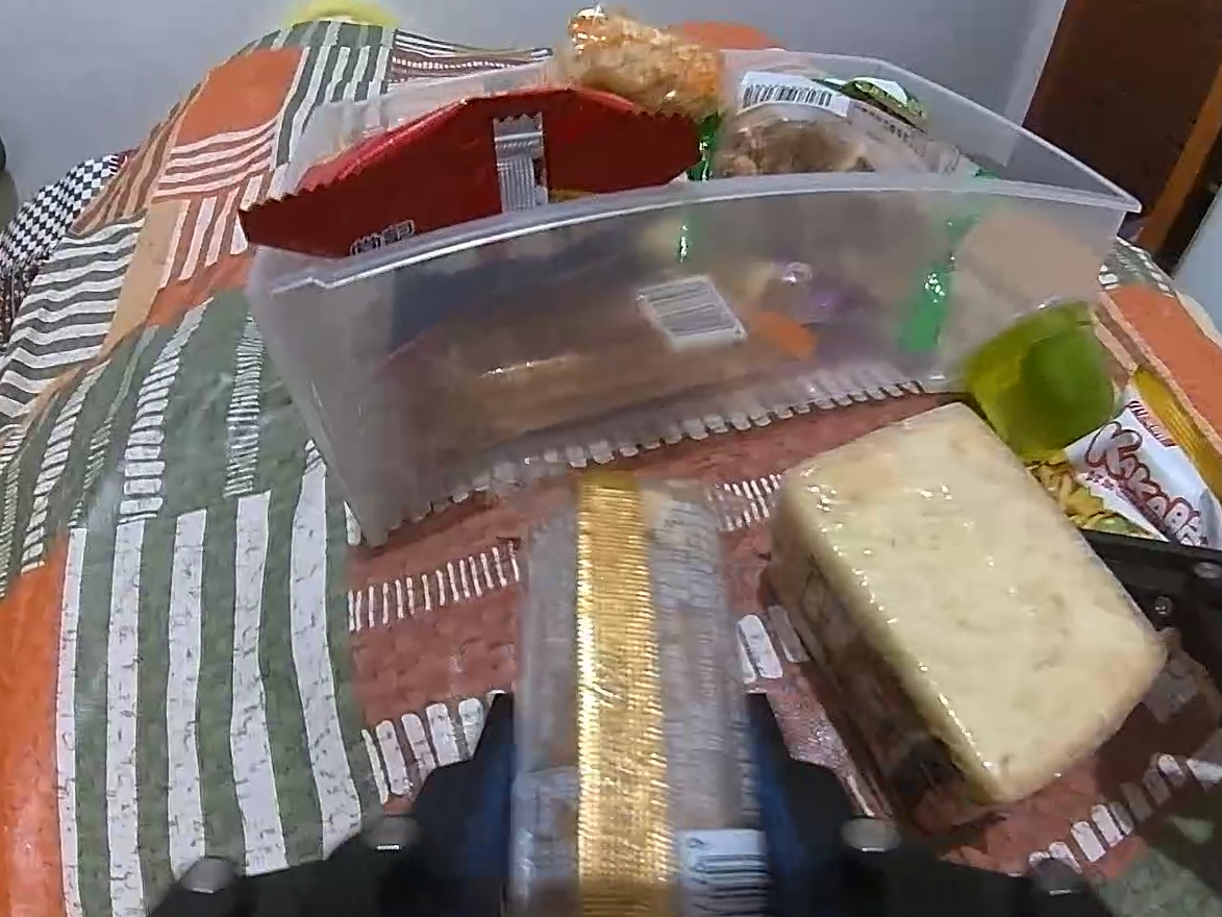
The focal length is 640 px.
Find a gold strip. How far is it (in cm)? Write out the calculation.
Pixel: (624, 843)
Endpoints: (579, 790), (667, 787)
Apparent span = √((667 - 579)² + (790 - 787)²) = 88 px
Physical span ≈ 1.2 cm
Distance from the camera = focal length × physical span / apparent span = 640 × 1.2 / 88 = 8.7 cm
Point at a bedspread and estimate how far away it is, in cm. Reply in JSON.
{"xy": [150, 660], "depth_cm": 14.4}
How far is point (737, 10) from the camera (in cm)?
118.3
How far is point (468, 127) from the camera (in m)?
0.10
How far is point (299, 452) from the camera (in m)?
0.18
